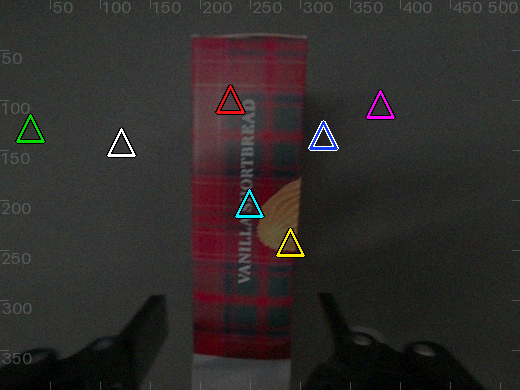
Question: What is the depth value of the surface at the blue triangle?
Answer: Roughly 20.8 cm from the viewpoint.

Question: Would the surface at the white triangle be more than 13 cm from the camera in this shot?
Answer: yes

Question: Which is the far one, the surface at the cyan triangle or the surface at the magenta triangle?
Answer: That's the surface at the magenta triangle.

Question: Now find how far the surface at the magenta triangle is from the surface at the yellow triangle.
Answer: About 13.2 cm apart.

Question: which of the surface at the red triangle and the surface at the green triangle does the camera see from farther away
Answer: I think the surface at the green triangle.

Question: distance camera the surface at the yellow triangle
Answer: Somewhere near 11.8 cm.

